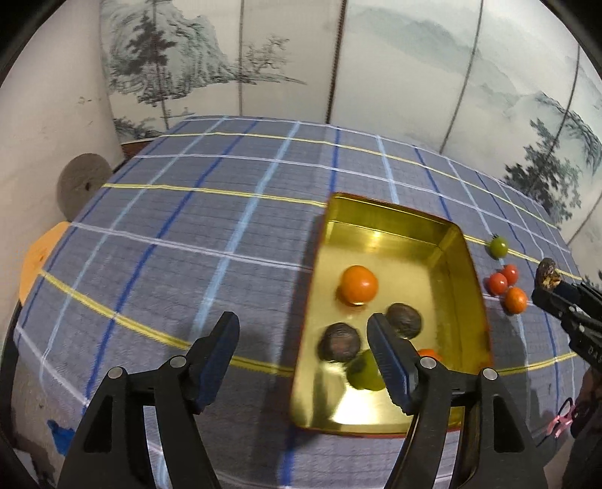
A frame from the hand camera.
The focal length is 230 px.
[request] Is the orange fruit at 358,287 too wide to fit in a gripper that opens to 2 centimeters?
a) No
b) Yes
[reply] b
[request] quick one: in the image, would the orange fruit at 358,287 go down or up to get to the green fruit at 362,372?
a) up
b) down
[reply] b
